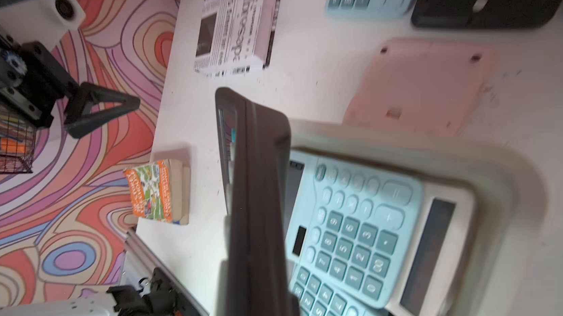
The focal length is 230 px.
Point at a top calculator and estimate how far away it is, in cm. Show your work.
Position in the image: (352, 1)
Endpoints: (326, 2), (411, 2)
Size in the image = 411 − 326 = 85 px
Real size ≈ 11.8 cm
Depth = focal length × real size ÷ size in the image = 230 × 11.8 ÷ 85 = 31.9 cm
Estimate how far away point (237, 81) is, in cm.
47.5
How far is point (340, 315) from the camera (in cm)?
25.3
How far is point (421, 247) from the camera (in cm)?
20.4
